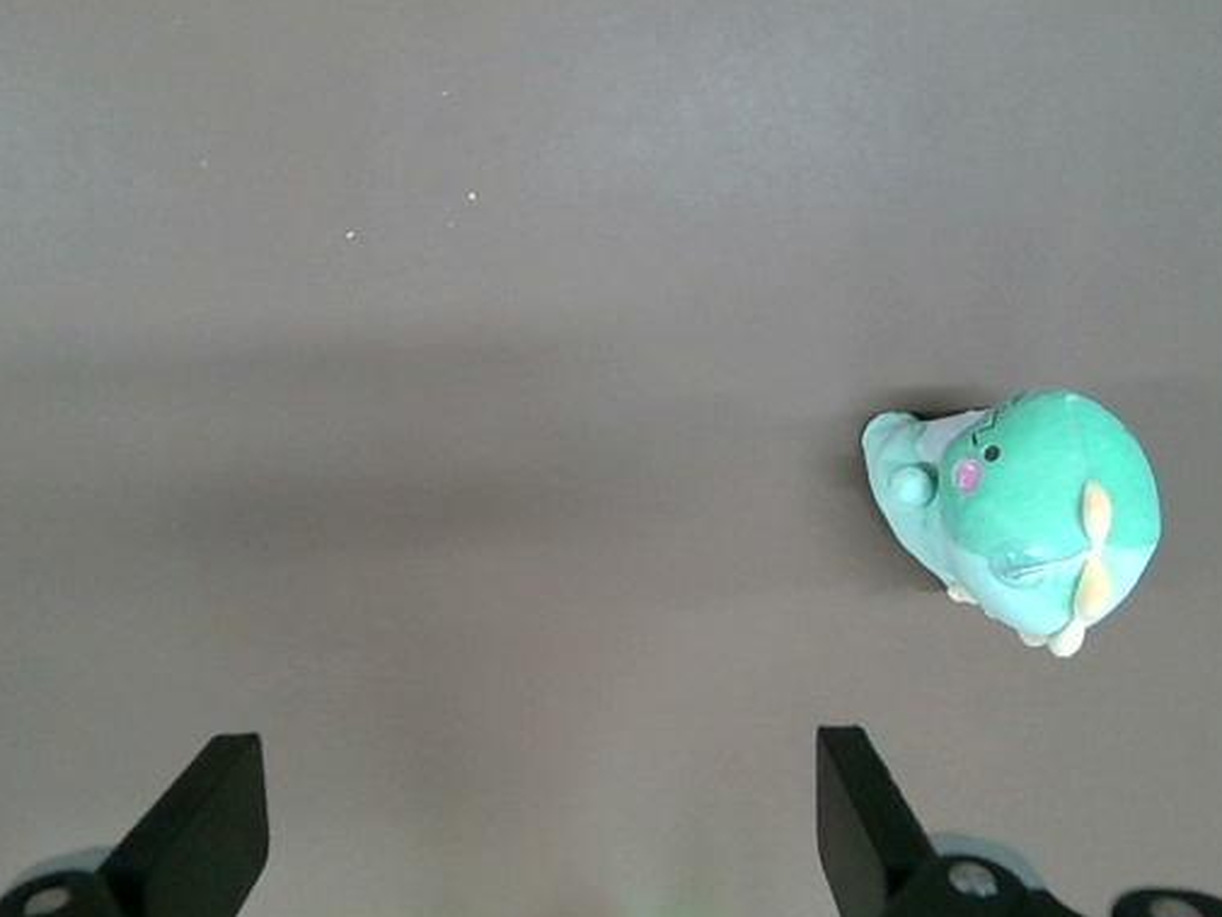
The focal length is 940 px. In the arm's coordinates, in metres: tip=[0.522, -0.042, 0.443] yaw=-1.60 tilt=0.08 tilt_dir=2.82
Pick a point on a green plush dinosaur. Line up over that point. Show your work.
Green plush dinosaur: pixel (1024, 502)
Going straight down, the gripper lands at: (596, 363)
Gap right in the picture ≈ 0.209 m
Gap up in the picture ≈ -0.044 m
Picture right, in the arm's axes = (cos(yaw), sin(yaw)) = (cos(-1.60), sin(-1.60)) = (-0.029, -1.000)
Picture up, in the arm's axes = (-sin(yaw), cos(yaw)) = (1.000, -0.029)
Move = gap right × picture right + gap up × picture up = 0.209 × (-0.029, -1.000) + (-0.044) × (1.000, -0.029) = (-0.050, -0.208) m
Target = tip + move = (0.522, -0.042) + (-0.050, -0.208) = (0.472, -0.250) m
Distance to move = √((-0.050)² + (-0.208)²) = 0.214 m
Lined up already (within 0.02 m)? 0.214 ≥ 0.02, so no
